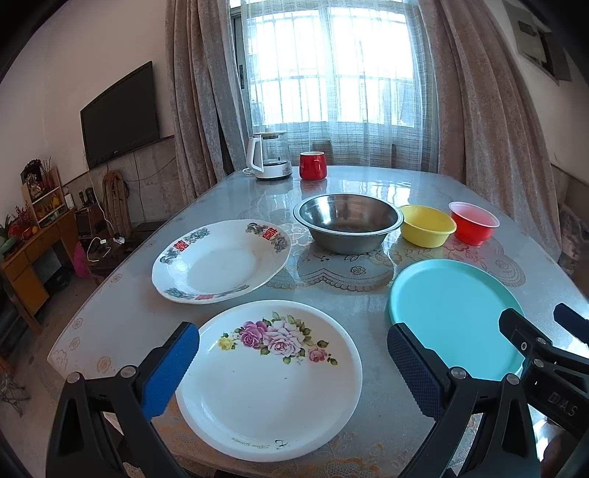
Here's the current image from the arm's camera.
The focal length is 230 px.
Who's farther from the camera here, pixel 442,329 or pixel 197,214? Pixel 197,214
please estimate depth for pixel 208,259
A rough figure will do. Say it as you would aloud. Thirty-four centimetres
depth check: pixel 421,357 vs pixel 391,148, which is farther Pixel 391,148
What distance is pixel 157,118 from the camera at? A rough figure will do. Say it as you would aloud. One hundred eight centimetres
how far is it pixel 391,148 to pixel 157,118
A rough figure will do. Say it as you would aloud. One hundred forty-six centimetres
